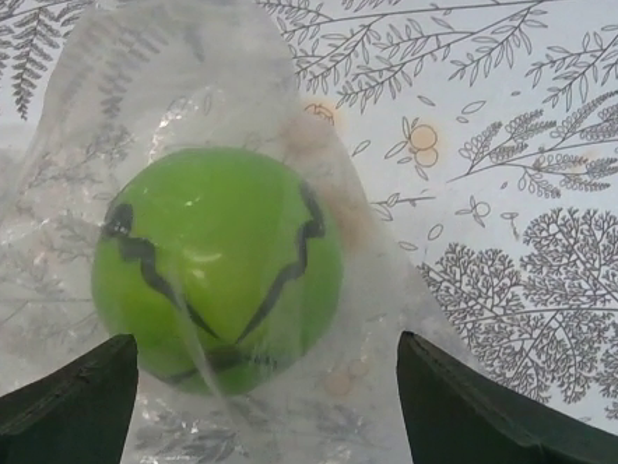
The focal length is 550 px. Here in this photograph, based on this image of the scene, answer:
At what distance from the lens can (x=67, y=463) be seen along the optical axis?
0.311ft

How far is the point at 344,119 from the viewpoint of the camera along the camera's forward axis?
0.223 m

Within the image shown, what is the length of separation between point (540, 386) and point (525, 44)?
0.135m

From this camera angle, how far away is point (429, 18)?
219mm

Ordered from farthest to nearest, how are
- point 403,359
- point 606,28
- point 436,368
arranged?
point 606,28 → point 403,359 → point 436,368

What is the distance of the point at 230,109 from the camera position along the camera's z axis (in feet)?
0.739

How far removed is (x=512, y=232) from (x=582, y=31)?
0.078m

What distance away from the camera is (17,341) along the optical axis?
0.237 meters

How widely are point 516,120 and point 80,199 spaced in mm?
180

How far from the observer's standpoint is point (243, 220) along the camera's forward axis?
168 millimetres

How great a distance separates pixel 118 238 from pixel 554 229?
16.5 centimetres

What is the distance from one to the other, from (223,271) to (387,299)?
89mm

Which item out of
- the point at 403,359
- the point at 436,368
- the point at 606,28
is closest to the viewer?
the point at 436,368

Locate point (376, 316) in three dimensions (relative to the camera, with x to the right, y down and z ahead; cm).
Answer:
(2.8, 3.5, 22.8)

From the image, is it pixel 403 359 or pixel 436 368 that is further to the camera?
pixel 403 359

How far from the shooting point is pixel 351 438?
9.14 inches

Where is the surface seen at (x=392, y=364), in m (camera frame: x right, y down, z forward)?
(0.035, 0.055, 0.229)

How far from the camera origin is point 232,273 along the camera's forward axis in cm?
16.2

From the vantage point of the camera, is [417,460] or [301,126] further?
[301,126]

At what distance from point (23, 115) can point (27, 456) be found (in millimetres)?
190

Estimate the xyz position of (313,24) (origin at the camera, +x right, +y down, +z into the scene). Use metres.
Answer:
(0.002, -0.080, 0.221)

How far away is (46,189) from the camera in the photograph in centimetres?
23.1

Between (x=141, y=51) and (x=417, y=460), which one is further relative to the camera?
(x=141, y=51)
